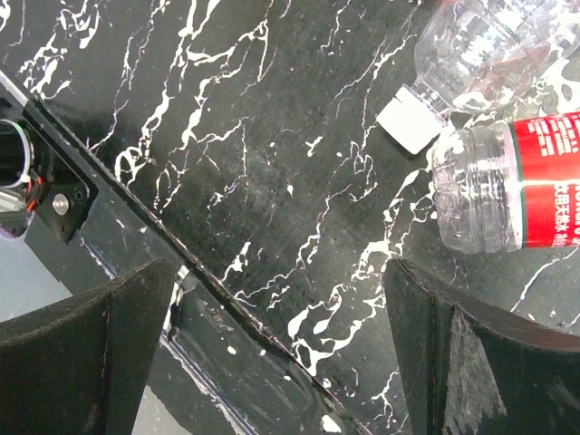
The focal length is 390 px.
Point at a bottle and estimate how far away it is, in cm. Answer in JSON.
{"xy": [561, 180], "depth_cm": 15.9}
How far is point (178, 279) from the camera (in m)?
0.334
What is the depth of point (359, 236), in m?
0.262
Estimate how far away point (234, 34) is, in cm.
28.3
